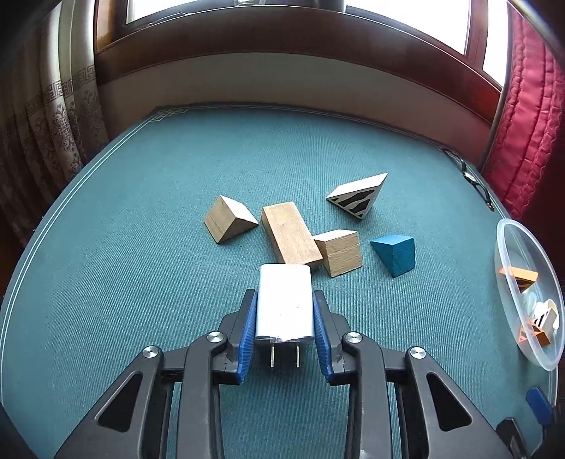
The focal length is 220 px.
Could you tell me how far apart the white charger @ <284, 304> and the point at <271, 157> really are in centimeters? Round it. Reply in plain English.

20 cm

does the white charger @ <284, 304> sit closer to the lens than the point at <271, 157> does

yes

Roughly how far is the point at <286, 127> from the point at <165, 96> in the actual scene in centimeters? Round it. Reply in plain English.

33 cm or so.

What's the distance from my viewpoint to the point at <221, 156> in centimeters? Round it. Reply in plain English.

25 cm, roughly.

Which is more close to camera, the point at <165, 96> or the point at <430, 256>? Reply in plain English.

It looks like the point at <430, 256> is nearer.

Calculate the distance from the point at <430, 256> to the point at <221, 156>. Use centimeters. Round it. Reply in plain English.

approx 26 cm

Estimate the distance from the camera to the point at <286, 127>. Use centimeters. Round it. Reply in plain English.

Somewhere near 31 cm.

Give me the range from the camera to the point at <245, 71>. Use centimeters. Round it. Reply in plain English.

Maybe 35 cm.

